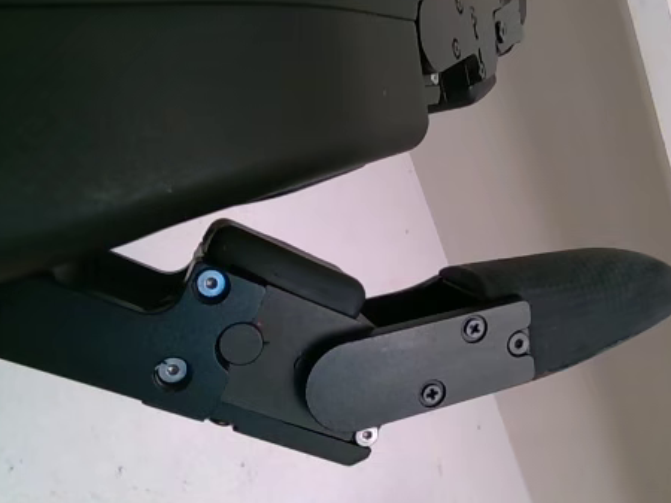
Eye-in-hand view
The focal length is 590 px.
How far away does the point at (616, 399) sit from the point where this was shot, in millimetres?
531

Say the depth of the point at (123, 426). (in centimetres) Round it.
23

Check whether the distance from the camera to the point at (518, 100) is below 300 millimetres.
No

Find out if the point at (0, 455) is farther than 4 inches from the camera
Yes

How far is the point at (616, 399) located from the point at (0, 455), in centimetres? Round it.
51

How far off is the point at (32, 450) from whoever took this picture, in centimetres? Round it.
20

